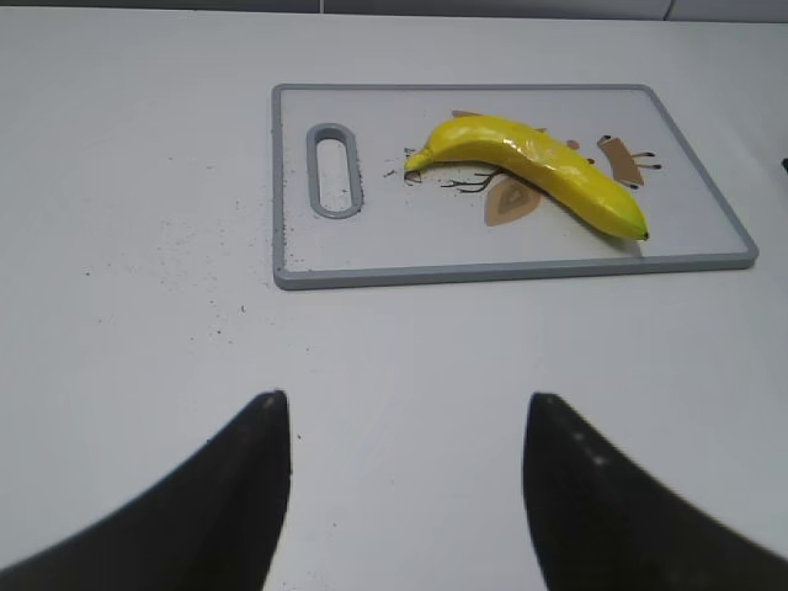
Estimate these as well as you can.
how far in front of the tool tip is the cutting board near (517, 265), along the approach
(A) 30.9 cm
(B) 14.7 cm
(C) 7.0 cm
A
From the jaws, how far left or right is the cutting board near (517, 265)?
(A) left by 8.2 cm
(B) right by 8.2 cm
B
